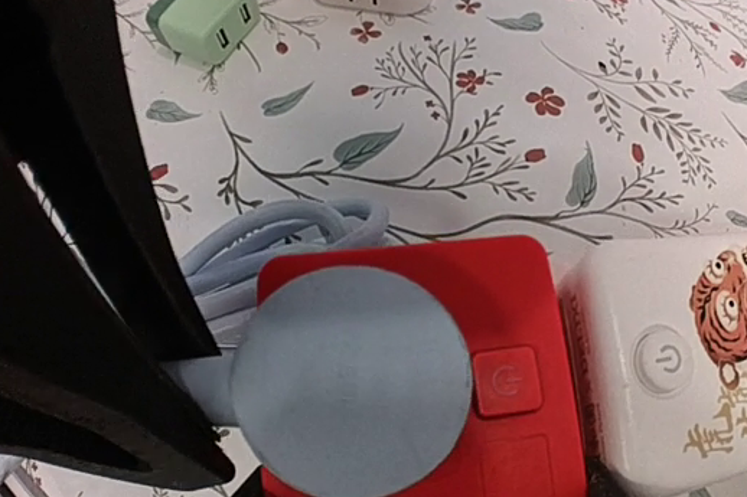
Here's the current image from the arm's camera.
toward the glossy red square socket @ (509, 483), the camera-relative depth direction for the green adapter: closer
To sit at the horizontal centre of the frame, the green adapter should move right.
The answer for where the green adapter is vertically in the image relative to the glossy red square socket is up.
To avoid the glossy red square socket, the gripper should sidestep left.
